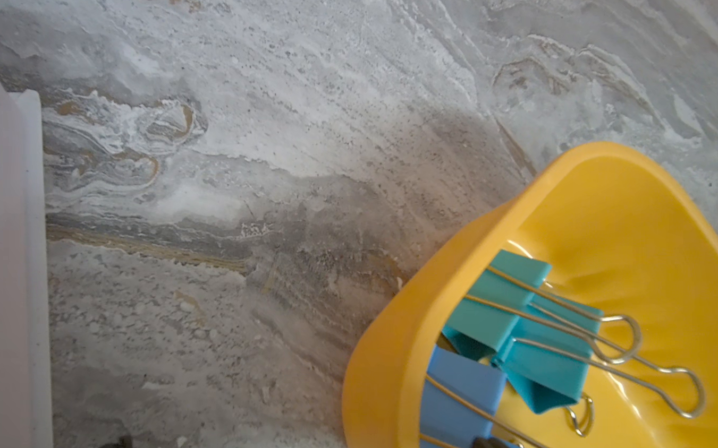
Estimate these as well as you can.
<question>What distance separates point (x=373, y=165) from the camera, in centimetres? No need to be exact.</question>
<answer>18 centimetres</answer>
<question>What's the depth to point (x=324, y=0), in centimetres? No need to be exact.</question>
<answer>19 centimetres</answer>
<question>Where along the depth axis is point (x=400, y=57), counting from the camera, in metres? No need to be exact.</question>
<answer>0.20 metres</answer>
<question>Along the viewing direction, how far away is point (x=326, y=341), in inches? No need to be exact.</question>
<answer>6 inches</answer>
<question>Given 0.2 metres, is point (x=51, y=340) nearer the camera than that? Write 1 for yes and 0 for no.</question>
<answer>1</answer>
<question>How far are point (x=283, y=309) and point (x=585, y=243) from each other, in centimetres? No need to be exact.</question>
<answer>14 centimetres</answer>
